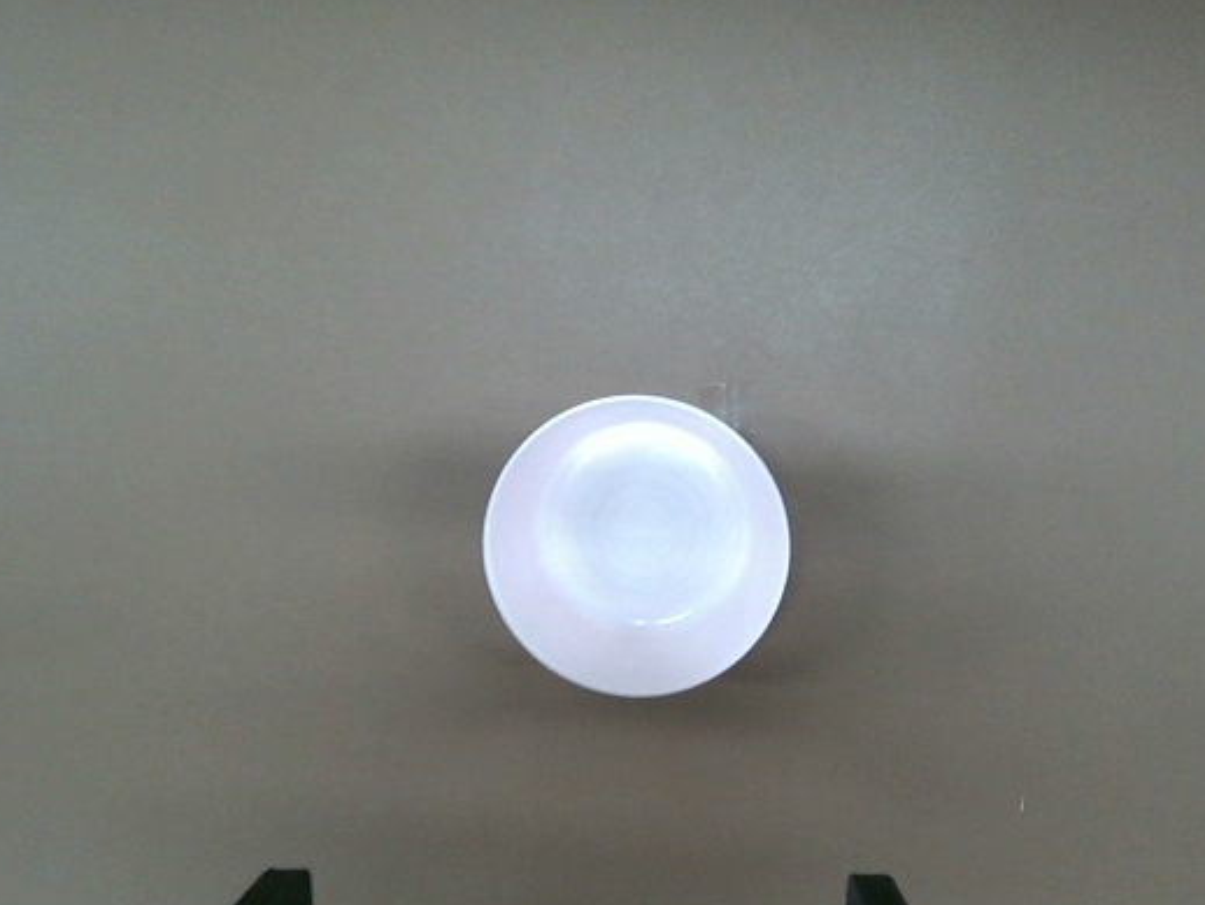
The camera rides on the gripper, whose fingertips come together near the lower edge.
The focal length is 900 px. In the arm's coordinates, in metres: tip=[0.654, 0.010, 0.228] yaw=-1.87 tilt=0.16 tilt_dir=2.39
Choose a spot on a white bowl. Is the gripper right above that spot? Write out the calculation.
White bowl: at (636, 526)
Where the gripper would land: (653, 569)
Offset right in the picture ≈ -0.008 m
Offset up in the picture ≈ 0.018 m
Picture right, in the arm's axes = (cos(yaw), sin(yaw)) = (cos(-1.87), sin(-1.87)) = (-0.295, -0.956)
Picture up, in the arm's axes = (-sin(yaw), cos(yaw)) = (0.956, -0.295)
Move = offset right × picture right + offset up × picture up = -0.008 × (-0.295, -0.956) + 0.018 × (0.956, -0.295) = (0.020, 0.002) m
New position = tip + move = (0.654, 0.010) + (0.020, 0.002) = (0.674, 0.012) m
Length of the move = √(0.020² + 0.002²) = 0.02010 m
Lined up (within 0.02 m)? 0.02010 ≥ 0.02, so no
